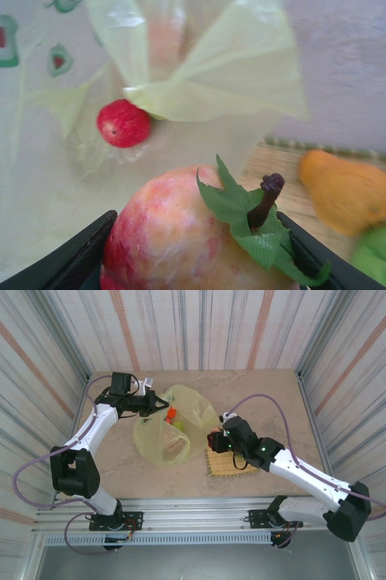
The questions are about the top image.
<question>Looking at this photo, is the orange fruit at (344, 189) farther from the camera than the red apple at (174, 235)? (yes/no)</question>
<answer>yes</answer>
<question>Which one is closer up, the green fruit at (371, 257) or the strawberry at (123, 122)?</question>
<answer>the green fruit</answer>
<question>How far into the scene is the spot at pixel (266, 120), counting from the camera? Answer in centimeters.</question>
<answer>30.3 cm</answer>
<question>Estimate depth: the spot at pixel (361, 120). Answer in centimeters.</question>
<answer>26.9 cm</answer>
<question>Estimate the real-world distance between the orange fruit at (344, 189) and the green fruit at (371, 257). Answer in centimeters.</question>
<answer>5.0 cm</answer>
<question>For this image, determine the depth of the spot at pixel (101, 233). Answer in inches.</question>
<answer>3.0 in</answer>
